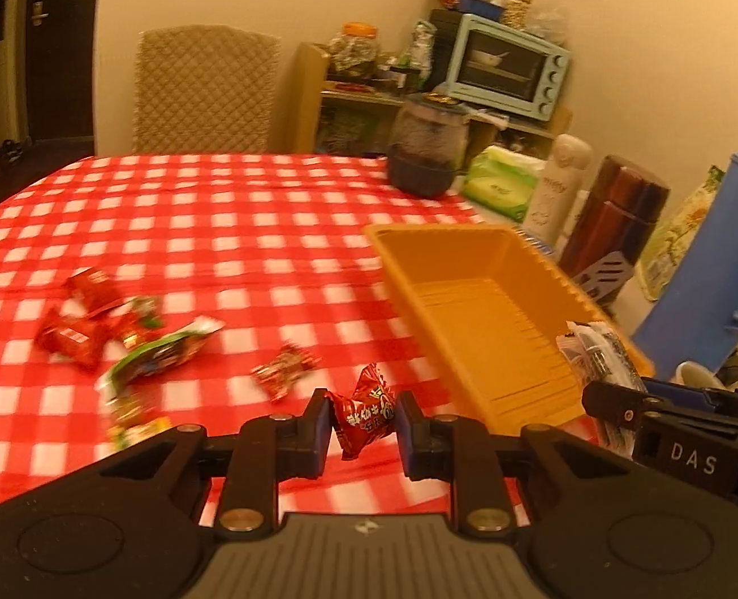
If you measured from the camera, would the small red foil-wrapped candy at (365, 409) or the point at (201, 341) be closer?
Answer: small red foil-wrapped candy at (365, 409)
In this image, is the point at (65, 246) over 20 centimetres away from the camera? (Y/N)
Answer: Y
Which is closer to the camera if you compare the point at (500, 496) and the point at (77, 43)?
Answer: point at (500, 496)
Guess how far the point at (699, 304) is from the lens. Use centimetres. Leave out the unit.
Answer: 36.5
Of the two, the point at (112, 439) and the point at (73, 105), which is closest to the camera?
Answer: point at (112, 439)
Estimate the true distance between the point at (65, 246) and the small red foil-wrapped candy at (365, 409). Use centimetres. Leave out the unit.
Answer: 46.3
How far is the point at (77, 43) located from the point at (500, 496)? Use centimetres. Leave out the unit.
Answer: 331.6
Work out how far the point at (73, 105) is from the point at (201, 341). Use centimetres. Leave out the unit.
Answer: 310.2
